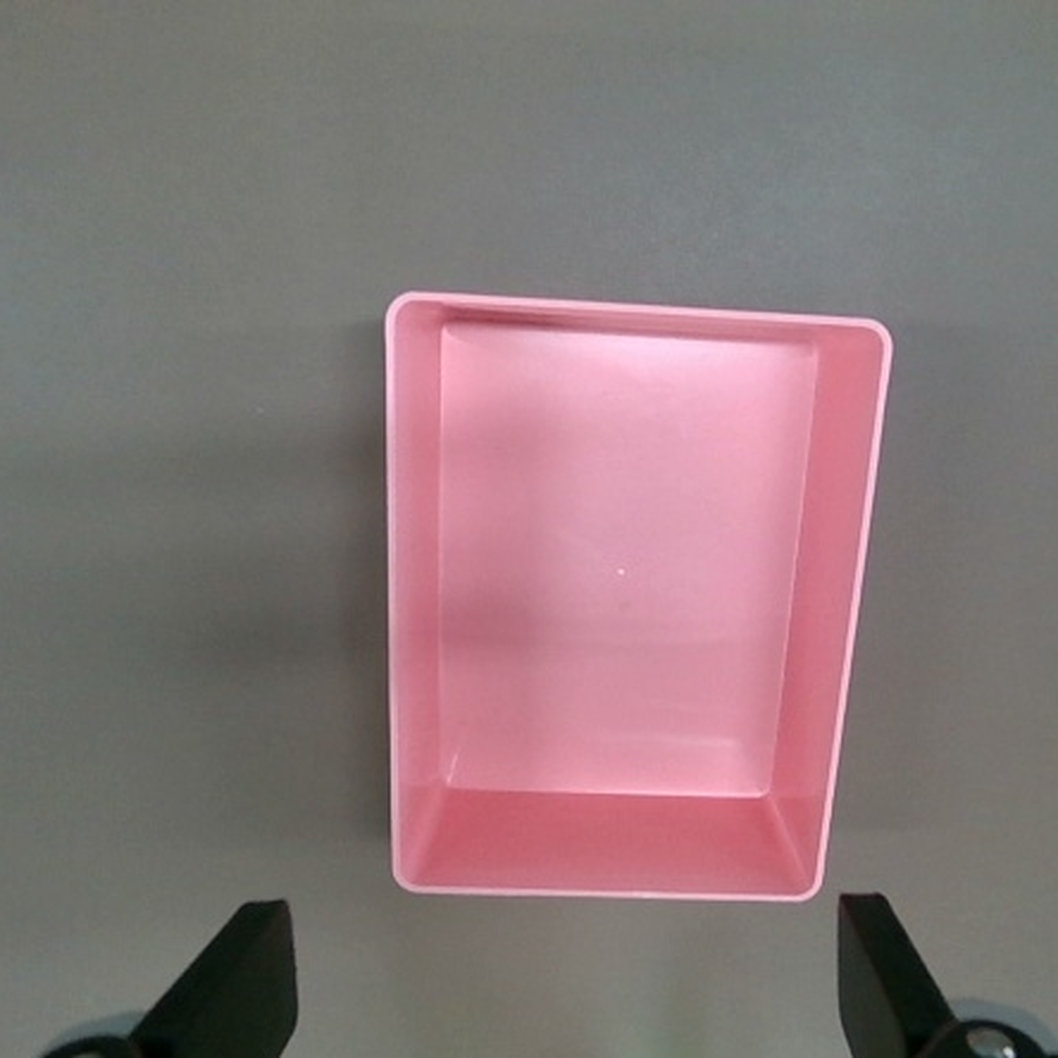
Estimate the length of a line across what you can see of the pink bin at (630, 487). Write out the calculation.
True size ~ 24.3 cm
Edge pixels: (390, 590), (854, 616)
Size in pixels = sqrt((854 - 390)**2 + (616 - 590)**2) = 465 px
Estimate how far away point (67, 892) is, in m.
0.611
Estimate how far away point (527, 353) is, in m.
0.531
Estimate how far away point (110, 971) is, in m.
0.628
